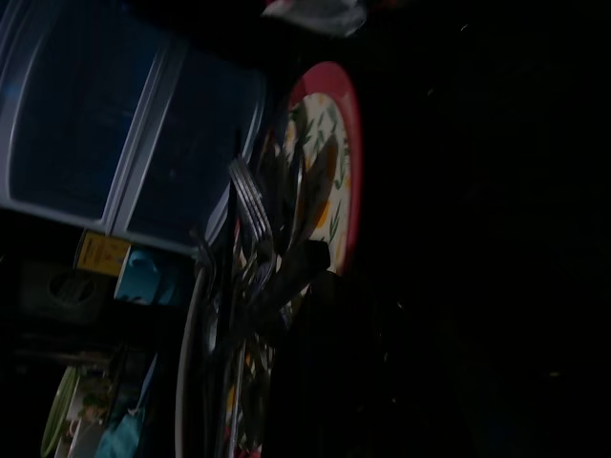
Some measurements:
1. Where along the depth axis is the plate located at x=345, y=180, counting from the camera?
around 0.139 metres
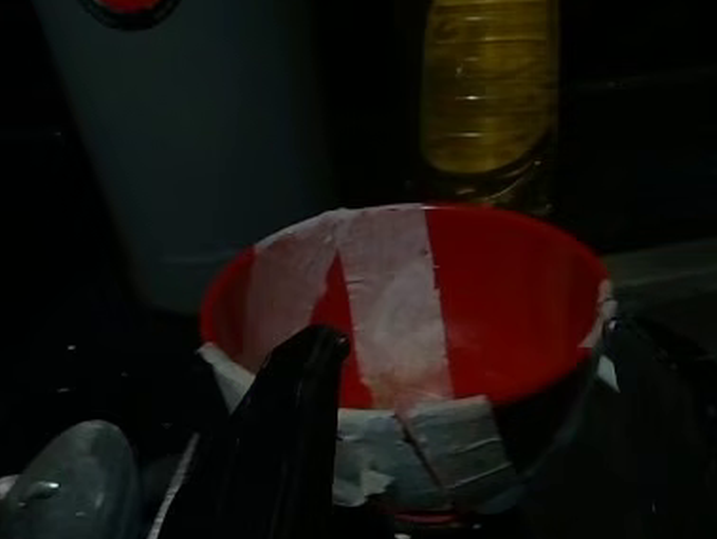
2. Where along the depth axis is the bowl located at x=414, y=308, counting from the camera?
around 0.309 metres
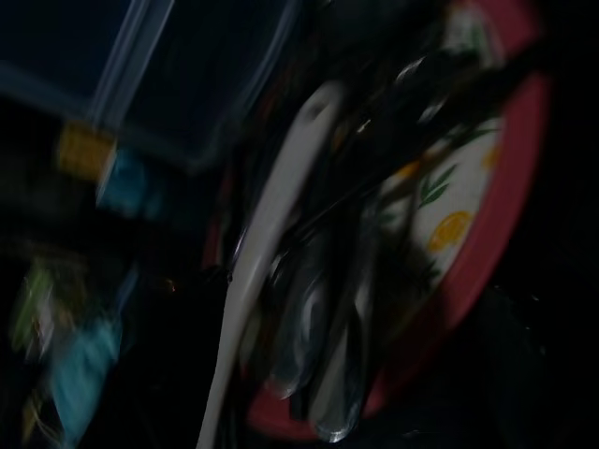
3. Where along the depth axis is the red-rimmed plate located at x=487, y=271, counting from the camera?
around 0.093 metres
